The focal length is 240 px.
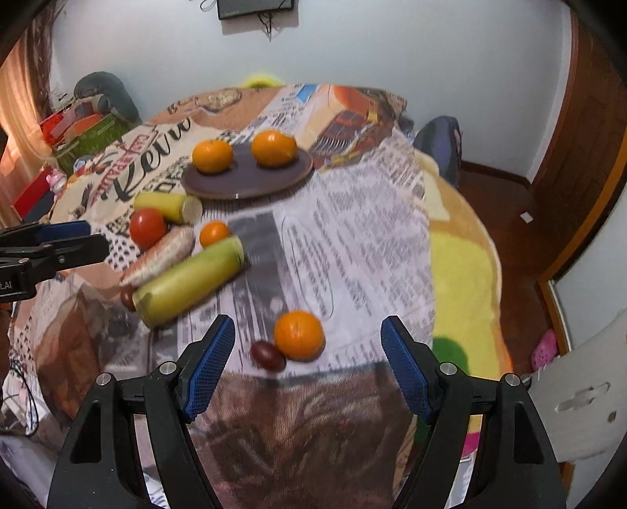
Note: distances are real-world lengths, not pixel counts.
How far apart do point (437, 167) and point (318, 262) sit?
41.2cm

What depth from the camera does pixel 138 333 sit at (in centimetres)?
17.2

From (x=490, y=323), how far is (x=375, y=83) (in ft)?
4.485

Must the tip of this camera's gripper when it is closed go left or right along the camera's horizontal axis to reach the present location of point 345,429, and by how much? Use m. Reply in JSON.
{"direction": "right", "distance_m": 0.027}

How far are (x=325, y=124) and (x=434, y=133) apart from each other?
1066mm

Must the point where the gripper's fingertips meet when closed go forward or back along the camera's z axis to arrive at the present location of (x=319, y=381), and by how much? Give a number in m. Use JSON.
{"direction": "forward", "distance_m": 0.038}

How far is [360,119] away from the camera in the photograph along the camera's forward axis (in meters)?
0.435

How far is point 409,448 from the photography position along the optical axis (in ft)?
0.414

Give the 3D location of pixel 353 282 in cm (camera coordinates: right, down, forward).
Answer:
(4.2, 2.1, 21.4)

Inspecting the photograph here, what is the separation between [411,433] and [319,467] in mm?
72

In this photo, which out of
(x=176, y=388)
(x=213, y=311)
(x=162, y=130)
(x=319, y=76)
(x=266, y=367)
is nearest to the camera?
(x=176, y=388)

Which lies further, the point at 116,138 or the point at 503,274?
the point at 116,138

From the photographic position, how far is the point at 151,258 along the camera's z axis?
0.684 ft

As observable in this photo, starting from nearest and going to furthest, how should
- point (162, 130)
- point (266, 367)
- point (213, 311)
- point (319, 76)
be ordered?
point (266, 367)
point (213, 311)
point (162, 130)
point (319, 76)

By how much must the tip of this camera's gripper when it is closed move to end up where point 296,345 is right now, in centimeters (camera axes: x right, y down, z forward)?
(-0.8, 2.5, 3.6)

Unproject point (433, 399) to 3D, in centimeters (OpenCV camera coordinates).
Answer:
(4.1, 4.5, 6.0)

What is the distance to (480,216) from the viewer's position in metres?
1.124

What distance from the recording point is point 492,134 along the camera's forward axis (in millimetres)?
1143

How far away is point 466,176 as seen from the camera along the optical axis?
1359 millimetres

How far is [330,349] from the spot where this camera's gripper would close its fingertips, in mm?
65

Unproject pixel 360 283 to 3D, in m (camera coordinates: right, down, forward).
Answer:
(0.049, 0.022, 0.214)

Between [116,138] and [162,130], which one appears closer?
[162,130]

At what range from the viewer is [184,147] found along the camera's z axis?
41.8cm

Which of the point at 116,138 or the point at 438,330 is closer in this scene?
the point at 438,330

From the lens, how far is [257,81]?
41.84 inches

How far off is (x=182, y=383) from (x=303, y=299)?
0.148m

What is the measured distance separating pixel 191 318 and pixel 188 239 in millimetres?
89
